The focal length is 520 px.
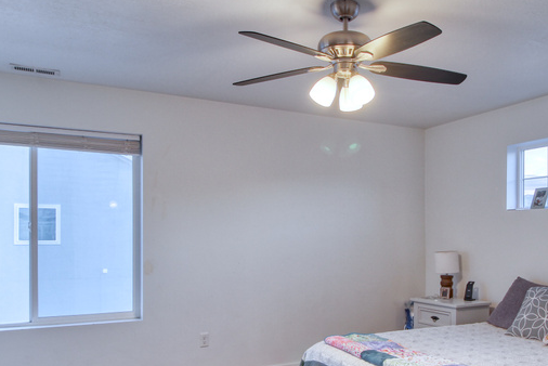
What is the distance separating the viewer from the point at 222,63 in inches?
141

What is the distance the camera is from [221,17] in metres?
2.87

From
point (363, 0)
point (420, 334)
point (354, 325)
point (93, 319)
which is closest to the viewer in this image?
point (363, 0)

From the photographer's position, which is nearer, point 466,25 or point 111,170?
point 466,25

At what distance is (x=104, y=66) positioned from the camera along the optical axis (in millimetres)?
3778

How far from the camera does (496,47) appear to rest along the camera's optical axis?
3.07 meters

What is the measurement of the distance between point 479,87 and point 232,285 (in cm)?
261

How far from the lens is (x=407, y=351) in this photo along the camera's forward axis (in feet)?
9.74

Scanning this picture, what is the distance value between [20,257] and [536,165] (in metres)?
4.22

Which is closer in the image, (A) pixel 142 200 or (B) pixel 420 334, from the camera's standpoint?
(B) pixel 420 334

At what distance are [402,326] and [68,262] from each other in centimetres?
320

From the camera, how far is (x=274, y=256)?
4.72m

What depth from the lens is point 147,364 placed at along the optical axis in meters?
4.19

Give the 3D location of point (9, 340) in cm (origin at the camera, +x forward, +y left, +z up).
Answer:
(384, 187, -114)

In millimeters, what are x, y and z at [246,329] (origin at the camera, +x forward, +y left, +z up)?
(4541, 235, -1316)

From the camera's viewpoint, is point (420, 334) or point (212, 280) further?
point (212, 280)

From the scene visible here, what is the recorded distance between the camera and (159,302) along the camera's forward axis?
168 inches

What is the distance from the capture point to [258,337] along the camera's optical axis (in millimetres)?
4579

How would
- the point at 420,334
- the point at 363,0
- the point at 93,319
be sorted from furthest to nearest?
1. the point at 93,319
2. the point at 420,334
3. the point at 363,0

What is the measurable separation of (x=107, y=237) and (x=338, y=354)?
218cm

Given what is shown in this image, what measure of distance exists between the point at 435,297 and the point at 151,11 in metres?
3.59

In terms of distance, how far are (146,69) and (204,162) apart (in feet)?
3.23

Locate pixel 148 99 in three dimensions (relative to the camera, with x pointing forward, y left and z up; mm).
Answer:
(4407, 984, 655)
